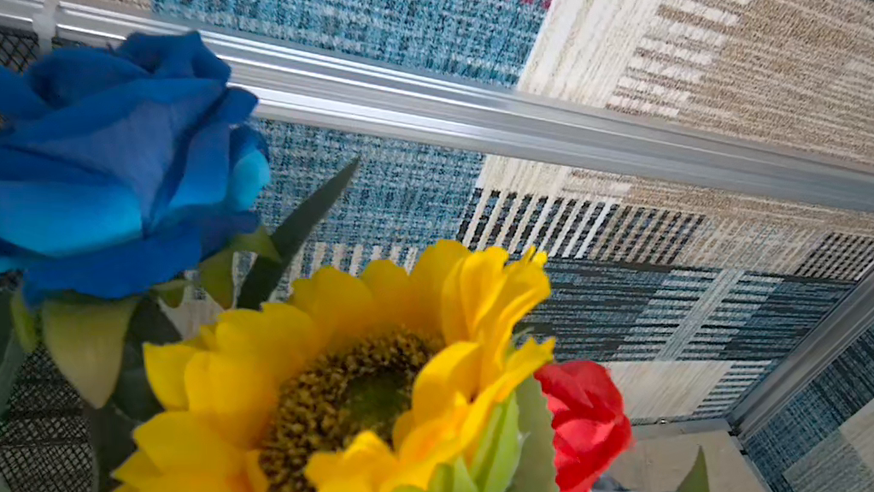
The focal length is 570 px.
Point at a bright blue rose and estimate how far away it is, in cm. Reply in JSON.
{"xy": [117, 180], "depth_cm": 10.9}
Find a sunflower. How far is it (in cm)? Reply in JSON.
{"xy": [231, 472], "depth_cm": 9.5}
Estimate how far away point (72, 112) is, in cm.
10.7
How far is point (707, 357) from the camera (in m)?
0.74
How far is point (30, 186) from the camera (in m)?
0.10
